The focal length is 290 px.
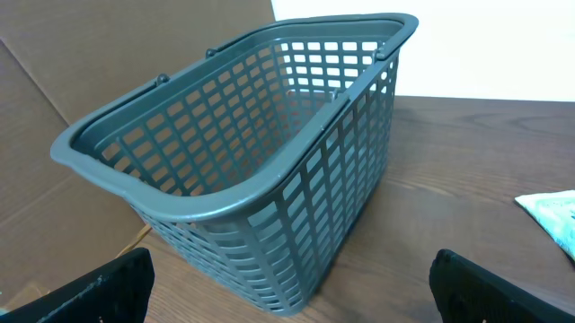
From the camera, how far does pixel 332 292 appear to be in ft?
1.339

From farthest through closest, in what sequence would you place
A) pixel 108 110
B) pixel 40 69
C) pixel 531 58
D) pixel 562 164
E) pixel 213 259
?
pixel 531 58
pixel 562 164
pixel 40 69
pixel 108 110
pixel 213 259

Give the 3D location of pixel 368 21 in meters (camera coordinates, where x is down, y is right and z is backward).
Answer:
(-0.220, 0.123, -0.453)

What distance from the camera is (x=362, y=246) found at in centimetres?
45.5

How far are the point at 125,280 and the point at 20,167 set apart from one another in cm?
45.7

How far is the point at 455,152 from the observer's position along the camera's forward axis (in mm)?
571

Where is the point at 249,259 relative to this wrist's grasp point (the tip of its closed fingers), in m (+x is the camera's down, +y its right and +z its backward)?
(0.053, -0.035, -0.163)

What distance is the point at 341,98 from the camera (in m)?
0.257

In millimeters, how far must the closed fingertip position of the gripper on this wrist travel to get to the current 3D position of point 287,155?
120

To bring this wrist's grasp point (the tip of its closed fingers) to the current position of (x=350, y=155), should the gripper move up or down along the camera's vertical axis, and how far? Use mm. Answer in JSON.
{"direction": "up", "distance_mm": 41}

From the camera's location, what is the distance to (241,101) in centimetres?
53.7

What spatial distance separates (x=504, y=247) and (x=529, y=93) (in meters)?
0.442

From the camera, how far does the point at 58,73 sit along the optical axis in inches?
16.43

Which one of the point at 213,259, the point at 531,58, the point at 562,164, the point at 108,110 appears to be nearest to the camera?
the point at 213,259

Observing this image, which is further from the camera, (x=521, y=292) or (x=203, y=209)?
(x=203, y=209)

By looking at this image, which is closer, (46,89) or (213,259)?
(213,259)

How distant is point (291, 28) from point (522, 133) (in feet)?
1.632

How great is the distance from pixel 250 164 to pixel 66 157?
13.46 inches

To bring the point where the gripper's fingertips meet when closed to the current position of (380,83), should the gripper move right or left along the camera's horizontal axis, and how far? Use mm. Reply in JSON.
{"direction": "right", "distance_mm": 116}

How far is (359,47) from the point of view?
48.4 cm

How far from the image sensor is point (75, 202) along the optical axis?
469mm

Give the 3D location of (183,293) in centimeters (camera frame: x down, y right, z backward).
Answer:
(20.9, -16.7, -45.7)

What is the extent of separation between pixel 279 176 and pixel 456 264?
127 millimetres

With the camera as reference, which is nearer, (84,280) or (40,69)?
(84,280)

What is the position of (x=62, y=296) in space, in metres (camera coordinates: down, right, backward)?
(0.030, -0.050, -0.064)

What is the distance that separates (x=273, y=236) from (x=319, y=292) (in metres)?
0.208

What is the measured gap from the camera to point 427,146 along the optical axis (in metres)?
0.604
